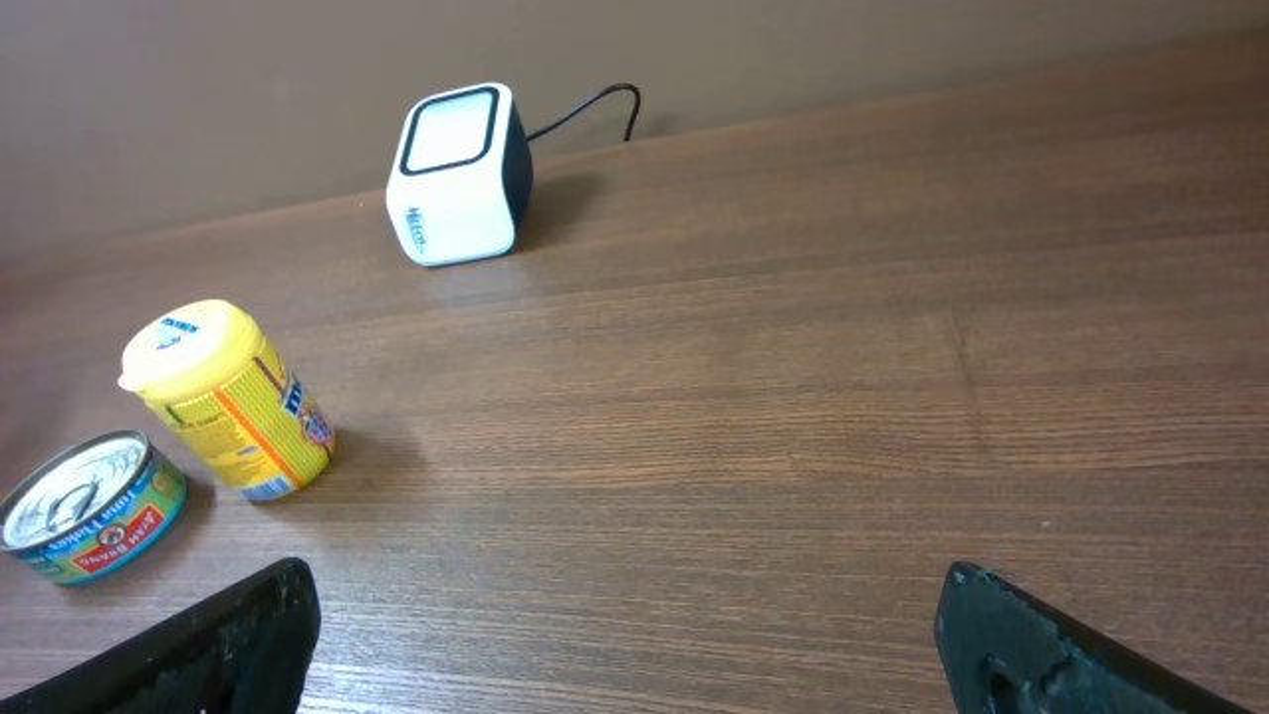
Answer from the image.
Q1. Could you tell me the width of the yellow canister?
A1. ~5.8 cm.

Q2. How long does the yellow canister measure from end to end?
A2. ~10.1 cm.

Q3. Depth reading at the yellow canister?
A3. ~27.6 cm.

Q4. Please estimate how far the yellow canister near column 209, row 375 lies from the can near column 90, row 508.
A4. ~10.4 cm.

